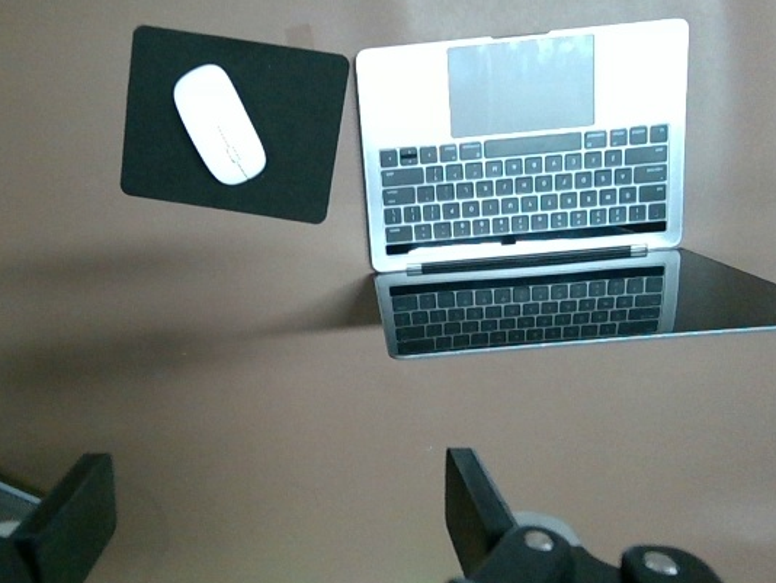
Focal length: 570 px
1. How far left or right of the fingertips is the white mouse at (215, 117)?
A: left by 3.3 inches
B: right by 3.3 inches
A
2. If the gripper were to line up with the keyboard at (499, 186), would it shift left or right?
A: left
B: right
B
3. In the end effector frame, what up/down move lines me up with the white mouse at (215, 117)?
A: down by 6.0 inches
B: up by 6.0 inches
B
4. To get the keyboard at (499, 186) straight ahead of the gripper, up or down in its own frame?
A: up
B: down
A
